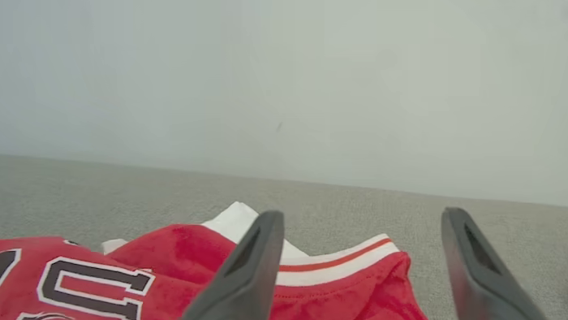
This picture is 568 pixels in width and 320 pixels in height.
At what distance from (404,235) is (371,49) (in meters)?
0.303

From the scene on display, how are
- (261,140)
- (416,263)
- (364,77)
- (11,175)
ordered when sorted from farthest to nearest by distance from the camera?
1. (261,140)
2. (364,77)
3. (11,175)
4. (416,263)

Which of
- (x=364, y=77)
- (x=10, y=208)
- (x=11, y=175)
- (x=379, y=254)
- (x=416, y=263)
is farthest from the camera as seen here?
(x=364, y=77)

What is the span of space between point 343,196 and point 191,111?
0.321 metres

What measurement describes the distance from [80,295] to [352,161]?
442mm

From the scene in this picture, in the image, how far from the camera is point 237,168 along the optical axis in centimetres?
66.3

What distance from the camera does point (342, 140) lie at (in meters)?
0.601

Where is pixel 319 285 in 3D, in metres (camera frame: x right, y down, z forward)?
(0.017, 0.064, 0.199)

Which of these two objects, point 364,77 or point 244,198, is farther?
point 364,77

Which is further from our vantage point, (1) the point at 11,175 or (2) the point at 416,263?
(1) the point at 11,175

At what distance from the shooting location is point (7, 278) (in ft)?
0.753

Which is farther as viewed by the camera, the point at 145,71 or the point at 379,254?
the point at 145,71

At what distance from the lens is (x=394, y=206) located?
0.391 m

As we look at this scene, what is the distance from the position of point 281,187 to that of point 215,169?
0.256 m

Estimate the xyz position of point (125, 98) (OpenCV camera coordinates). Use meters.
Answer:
(-0.228, -0.088, 0.667)

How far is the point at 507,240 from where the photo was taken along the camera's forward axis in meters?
0.322

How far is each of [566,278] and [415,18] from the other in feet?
1.245

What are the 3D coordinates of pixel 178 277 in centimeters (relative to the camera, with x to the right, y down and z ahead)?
(-5.8, 6.6, 23.4)

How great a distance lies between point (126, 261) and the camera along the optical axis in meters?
0.243

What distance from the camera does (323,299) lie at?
7.69 inches

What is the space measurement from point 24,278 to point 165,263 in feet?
0.221

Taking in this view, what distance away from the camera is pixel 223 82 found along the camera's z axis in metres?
0.618

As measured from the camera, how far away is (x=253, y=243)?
9.9 centimetres
